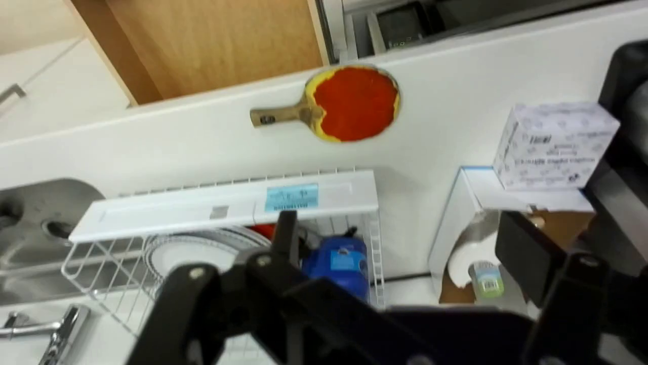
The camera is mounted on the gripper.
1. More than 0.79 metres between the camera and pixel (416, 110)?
Nope.
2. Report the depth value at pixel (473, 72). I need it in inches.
18.8 inches.
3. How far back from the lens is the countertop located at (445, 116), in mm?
525 millimetres.
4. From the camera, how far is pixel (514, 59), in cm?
46.5 centimetres.
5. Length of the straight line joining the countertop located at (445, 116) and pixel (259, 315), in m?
0.471 metres.
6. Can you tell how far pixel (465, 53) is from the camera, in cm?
46.0 centimetres.
